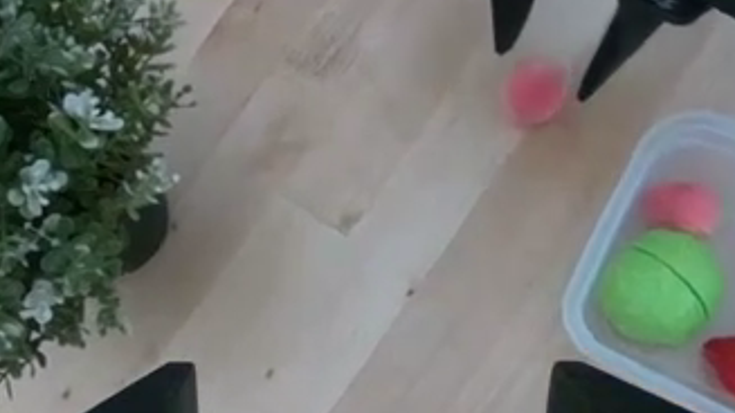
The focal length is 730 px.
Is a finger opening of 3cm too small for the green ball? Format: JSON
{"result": true}
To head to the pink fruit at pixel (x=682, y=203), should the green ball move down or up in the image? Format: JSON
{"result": "up"}
